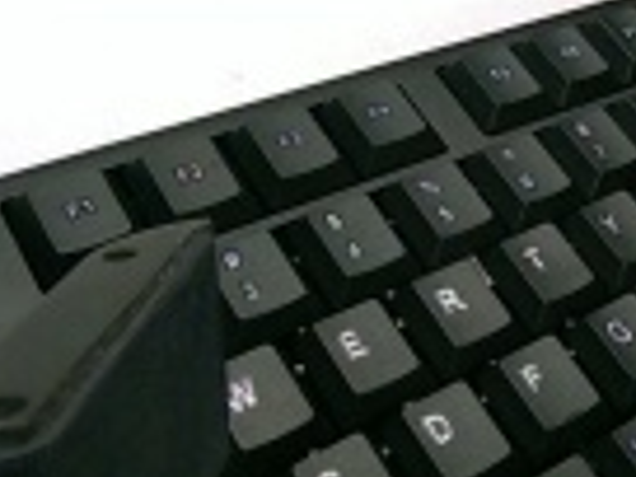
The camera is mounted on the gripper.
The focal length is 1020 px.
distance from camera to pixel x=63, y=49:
220 millimeters
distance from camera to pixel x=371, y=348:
160 millimeters
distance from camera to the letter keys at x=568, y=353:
171 millimeters
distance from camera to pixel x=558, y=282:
173 millimeters
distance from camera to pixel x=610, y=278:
179 millimeters
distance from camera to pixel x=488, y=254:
178 millimeters
